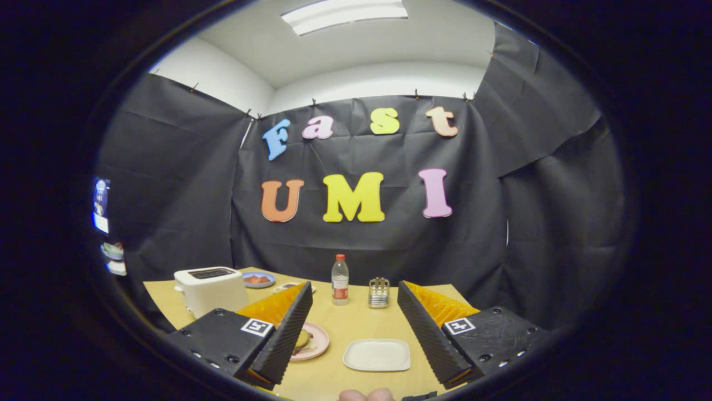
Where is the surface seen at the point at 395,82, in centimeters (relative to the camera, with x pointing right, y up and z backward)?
(29.0, 116.5, -115.3)

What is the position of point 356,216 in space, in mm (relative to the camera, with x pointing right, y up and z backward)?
(-25, -87, -1007)

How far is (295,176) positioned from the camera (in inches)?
43.49

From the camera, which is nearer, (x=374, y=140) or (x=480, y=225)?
(x=480, y=225)

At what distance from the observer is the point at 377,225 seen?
3.224 feet

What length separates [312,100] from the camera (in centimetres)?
119.7

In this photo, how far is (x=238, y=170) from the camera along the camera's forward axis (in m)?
1.105

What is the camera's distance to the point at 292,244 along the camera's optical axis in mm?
1016

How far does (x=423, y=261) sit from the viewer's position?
0.907 m

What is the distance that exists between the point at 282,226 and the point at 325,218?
0.965 ft

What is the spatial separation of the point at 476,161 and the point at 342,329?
1159mm

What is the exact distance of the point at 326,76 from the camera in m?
1.372

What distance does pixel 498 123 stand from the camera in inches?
29.01

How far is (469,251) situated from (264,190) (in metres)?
1.372

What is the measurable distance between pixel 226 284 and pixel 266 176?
96.8 centimetres

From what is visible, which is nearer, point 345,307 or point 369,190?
point 345,307

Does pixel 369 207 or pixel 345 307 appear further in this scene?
pixel 369 207

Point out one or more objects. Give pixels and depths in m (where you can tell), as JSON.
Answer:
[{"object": "pink plate", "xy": [315, 341]}, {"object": "white tray", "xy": [377, 355]}, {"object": "tan table", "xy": [356, 329], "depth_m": 0.392}, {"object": "metal rack", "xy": [379, 293], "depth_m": 0.556}]
